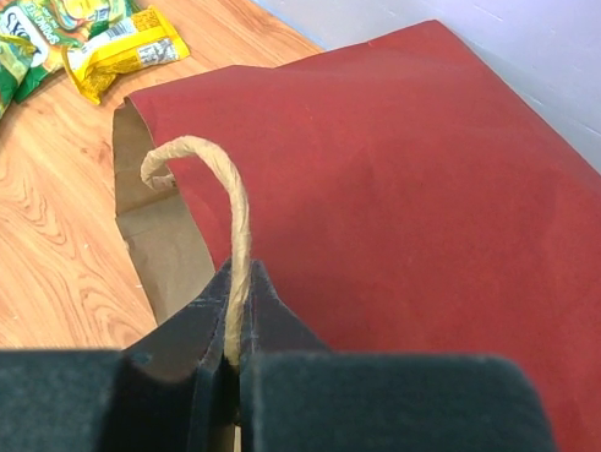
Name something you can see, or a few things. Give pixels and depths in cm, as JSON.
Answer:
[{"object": "red paper bag", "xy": [403, 188], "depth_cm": 23.8}]

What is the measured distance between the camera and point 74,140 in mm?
446

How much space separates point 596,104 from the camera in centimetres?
32.6

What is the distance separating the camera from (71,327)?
36.7cm

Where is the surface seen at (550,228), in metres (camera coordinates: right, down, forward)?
(0.124, 0.001, 0.245)

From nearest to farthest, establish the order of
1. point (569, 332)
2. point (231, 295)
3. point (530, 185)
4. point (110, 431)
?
1. point (110, 431)
2. point (231, 295)
3. point (569, 332)
4. point (530, 185)

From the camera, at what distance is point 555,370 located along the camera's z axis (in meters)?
0.21

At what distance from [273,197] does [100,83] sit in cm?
33.1

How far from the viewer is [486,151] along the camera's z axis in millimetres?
259

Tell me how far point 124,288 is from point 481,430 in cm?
38.5

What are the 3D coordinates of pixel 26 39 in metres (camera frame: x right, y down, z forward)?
(-0.280, -0.190, 0.457)

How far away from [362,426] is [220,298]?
0.08 metres

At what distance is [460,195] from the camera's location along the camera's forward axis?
0.799 ft

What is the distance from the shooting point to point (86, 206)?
1.359 ft

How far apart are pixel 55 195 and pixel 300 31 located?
0.988ft

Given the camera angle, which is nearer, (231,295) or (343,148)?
(231,295)

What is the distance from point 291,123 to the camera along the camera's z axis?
24.1 cm
